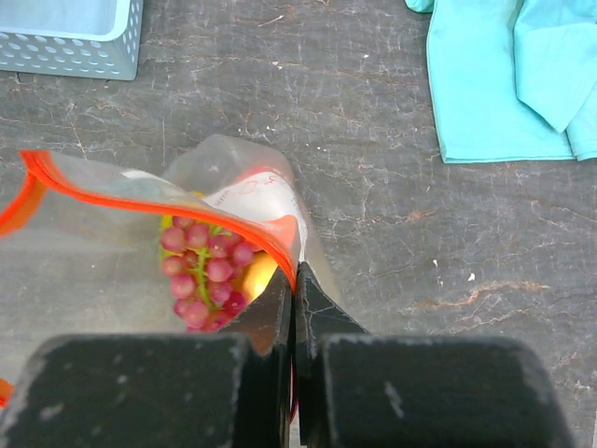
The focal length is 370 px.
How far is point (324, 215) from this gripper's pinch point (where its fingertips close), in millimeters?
255

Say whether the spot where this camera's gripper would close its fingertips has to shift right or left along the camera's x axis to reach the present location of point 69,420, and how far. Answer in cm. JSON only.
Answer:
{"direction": "left", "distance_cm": 1.7}

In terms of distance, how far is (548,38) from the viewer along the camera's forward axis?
45.2cm

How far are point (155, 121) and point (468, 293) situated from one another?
396mm

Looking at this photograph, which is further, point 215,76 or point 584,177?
point 584,177

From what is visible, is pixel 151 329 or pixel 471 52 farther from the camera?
pixel 471 52

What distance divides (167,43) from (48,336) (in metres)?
0.33

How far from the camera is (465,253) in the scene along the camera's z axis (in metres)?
0.42

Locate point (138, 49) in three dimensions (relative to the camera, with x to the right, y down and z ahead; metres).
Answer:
(-0.174, -0.192, 0.393)

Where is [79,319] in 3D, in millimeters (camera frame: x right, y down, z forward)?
(-212, 92, 350)

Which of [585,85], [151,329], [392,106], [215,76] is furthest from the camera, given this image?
[585,85]

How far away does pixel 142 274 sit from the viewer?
36.4cm

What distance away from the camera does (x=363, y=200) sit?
0.41m

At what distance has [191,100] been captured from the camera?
0.40 meters

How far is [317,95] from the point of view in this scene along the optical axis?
0.42m

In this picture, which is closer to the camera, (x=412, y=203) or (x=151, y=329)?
(x=151, y=329)

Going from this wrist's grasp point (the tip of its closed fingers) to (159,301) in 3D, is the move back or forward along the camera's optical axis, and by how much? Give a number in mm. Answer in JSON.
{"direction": "forward", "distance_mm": 214}

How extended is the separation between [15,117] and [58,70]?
65mm

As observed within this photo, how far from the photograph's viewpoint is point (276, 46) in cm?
42.0

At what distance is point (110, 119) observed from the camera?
38.0 cm

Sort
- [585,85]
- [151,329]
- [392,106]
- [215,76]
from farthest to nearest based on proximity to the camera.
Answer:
1. [585,85]
2. [392,106]
3. [215,76]
4. [151,329]

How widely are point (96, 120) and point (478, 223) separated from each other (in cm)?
43.9

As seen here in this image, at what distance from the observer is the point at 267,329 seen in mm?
81

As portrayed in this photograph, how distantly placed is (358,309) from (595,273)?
1.004 ft

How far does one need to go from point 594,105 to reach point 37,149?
65.6 cm

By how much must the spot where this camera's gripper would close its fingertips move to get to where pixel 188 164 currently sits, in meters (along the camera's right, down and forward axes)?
(-0.114, -0.081, 0.235)

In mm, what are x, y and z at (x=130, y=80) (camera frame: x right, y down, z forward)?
(-181, -155, 389)
